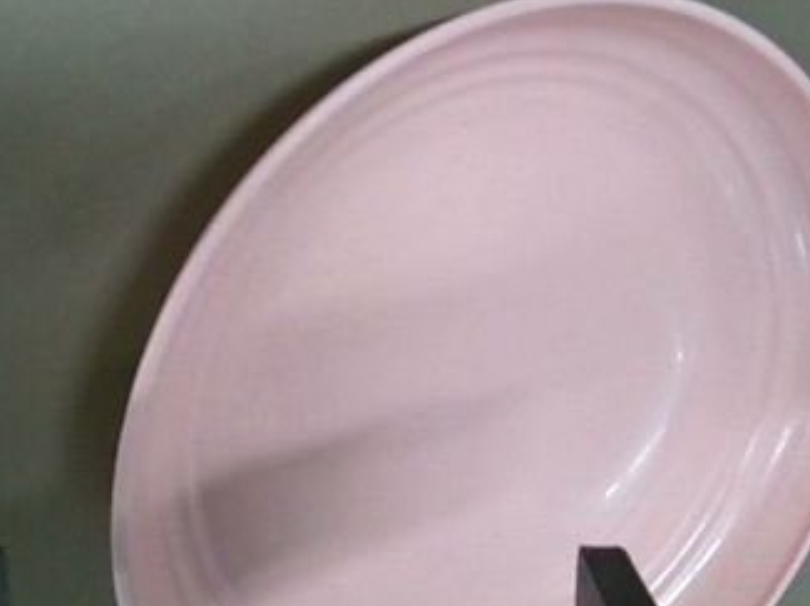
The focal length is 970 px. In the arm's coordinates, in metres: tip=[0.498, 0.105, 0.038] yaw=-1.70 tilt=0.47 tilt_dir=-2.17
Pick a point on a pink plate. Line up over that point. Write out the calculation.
Pink plate: at (532, 304)
Spot straight below the gripper: (232, 465)
Error right in the picture: about 0.076 m
Error up in the picture: about 0.019 m
Picture right, in the arm's axes = (cos(yaw), sin(yaw)) = (cos(-1.70), sin(-1.70)) = (-0.129, -0.992)
Picture up, in the arm's axes = (-sin(yaw), cos(yaw)) = (0.992, -0.129)
Move = error right * picture right + error up * picture up = 0.076 * (-0.129, -0.992) + 0.019 * (0.992, -0.129) = (0.009, -0.078) m
Target = tip + move = (0.498, 0.105) + (0.009, -0.078) = (0.507, 0.027) m
Distance to move = sqrt(0.009^2 + (-0.078)^2) = 0.079 m
Lined up to begin with (within 0.02 m)? 0.079 >= 0.02, so no
